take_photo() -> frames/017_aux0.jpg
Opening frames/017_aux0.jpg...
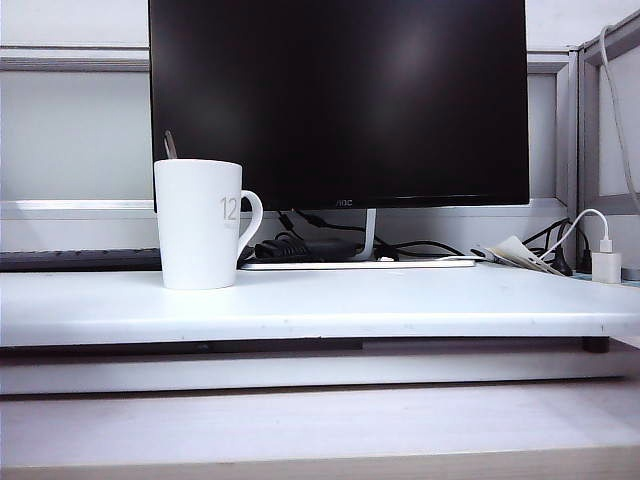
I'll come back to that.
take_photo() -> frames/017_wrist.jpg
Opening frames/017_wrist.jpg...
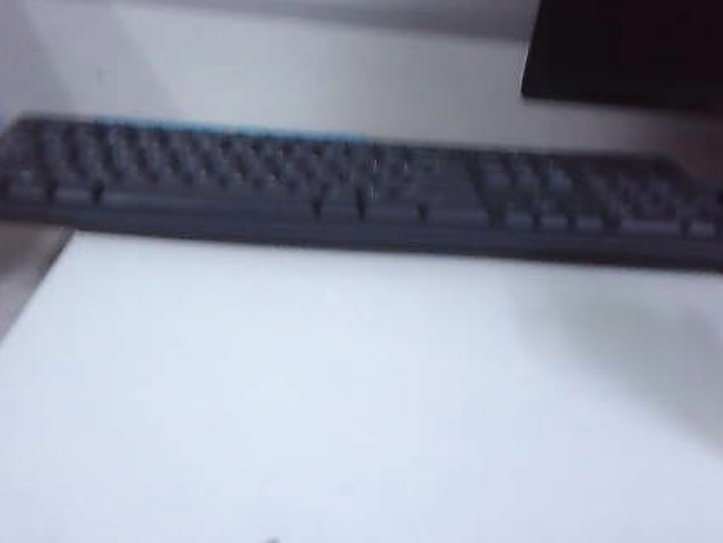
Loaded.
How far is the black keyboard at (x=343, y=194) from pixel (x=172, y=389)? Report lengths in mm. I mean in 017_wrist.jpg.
169
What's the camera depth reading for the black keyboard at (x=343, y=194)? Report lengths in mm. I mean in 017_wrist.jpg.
428
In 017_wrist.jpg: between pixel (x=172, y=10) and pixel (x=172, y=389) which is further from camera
pixel (x=172, y=10)
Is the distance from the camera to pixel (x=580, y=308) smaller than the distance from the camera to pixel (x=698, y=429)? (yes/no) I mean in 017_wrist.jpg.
no
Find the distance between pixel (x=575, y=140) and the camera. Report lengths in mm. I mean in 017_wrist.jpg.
630
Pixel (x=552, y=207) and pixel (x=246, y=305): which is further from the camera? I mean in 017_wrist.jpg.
pixel (x=552, y=207)
